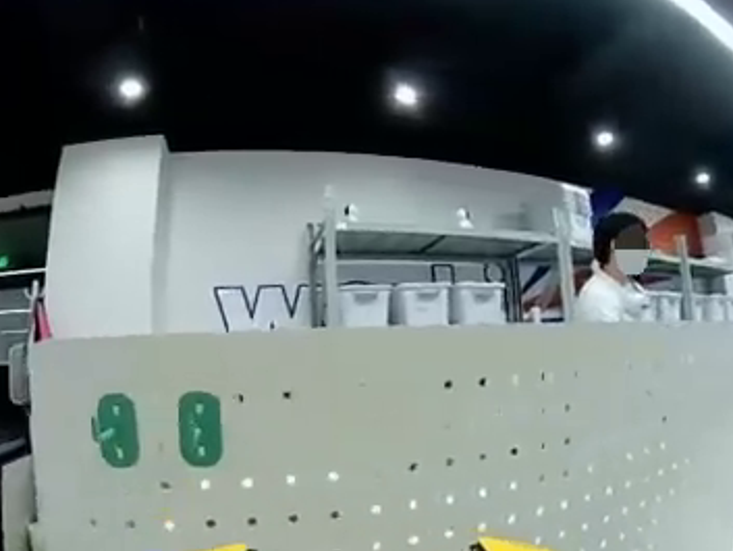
- Checking: how far is the point at x=594, y=19 from my camera right now, in m? Roughly is fine.
- 2.2 m
- Compared to the point at x=63, y=487, how much farther from the lens is the point at x=73, y=154, in m? Roughly is fine.
- 2.1 m
- how much deeper in the frame is the point at x=374, y=308 than the point at x=160, y=483
(Unit: m) Roughly is fine.
- 2.1 m
- In this photo, does the point at x=150, y=271 lie less than 1 m from the point the shot was taken from? Write 1 for yes and 0 for no.
- 0
